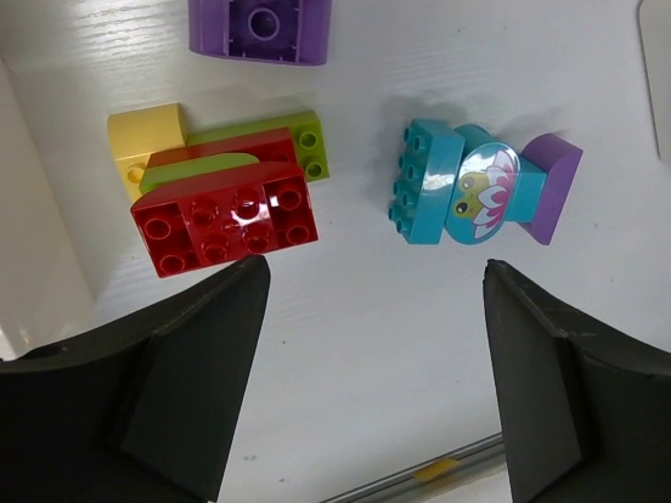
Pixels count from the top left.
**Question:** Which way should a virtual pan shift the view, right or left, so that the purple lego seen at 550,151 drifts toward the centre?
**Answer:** right

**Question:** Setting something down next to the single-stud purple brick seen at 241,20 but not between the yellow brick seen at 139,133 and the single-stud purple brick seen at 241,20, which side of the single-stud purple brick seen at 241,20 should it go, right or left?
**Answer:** right

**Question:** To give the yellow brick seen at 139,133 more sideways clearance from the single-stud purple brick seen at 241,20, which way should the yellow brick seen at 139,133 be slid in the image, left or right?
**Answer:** left

